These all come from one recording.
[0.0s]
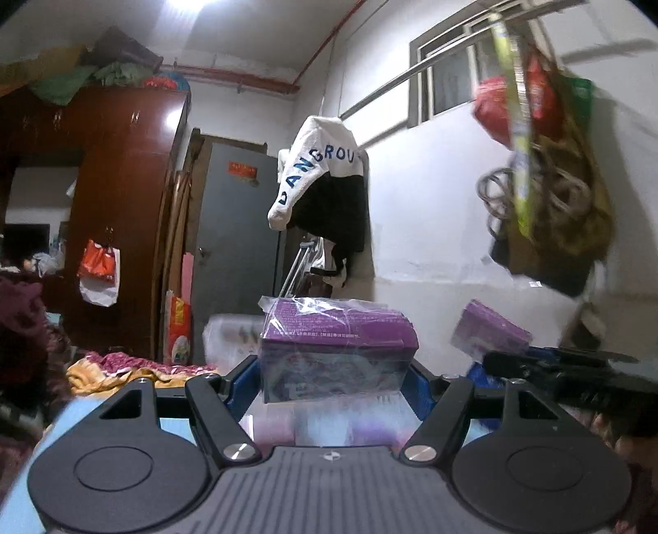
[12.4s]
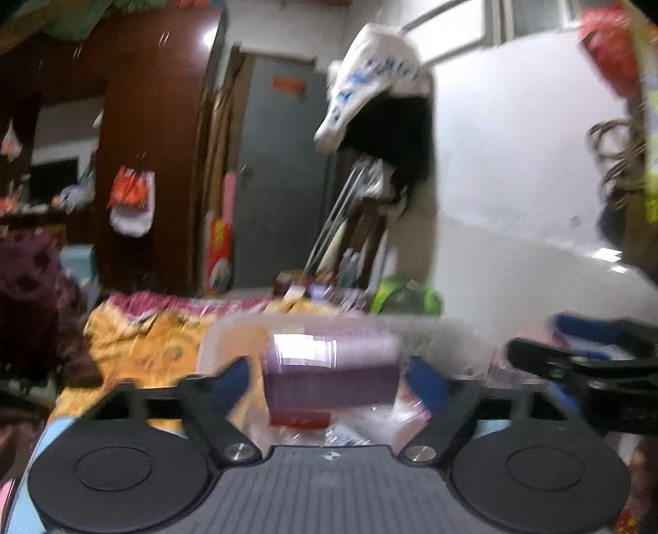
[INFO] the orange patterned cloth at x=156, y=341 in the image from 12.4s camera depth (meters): 0.83
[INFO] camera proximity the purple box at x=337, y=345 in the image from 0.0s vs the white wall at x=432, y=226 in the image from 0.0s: purple box
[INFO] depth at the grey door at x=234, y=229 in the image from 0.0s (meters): 2.60
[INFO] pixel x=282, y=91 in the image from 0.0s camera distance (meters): 2.69
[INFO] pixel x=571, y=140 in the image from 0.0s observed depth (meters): 0.43
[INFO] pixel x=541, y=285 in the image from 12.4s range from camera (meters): 0.67
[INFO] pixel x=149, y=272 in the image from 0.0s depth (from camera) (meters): 2.01
